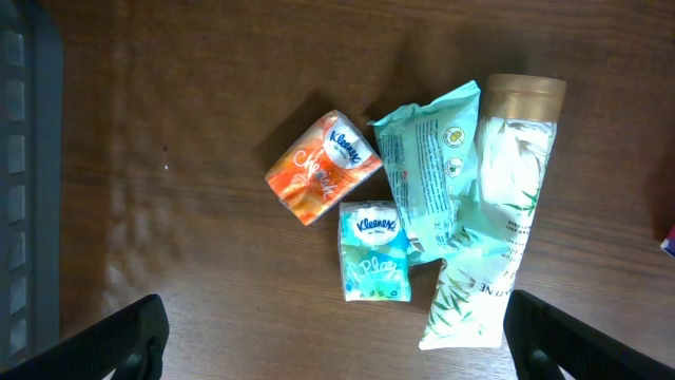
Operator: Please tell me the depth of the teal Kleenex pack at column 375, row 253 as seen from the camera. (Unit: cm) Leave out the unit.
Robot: 25.4
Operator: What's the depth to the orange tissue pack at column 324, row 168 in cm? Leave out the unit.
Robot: 25.1
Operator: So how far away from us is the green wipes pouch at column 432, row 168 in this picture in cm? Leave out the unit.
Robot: 22.4
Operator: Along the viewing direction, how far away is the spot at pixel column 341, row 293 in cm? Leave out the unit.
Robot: 29.6
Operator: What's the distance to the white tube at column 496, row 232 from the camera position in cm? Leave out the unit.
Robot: 22.7
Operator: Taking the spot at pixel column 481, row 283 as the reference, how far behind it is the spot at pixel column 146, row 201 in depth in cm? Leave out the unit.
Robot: 5.2
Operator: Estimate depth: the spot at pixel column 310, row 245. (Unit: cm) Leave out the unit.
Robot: 29.0
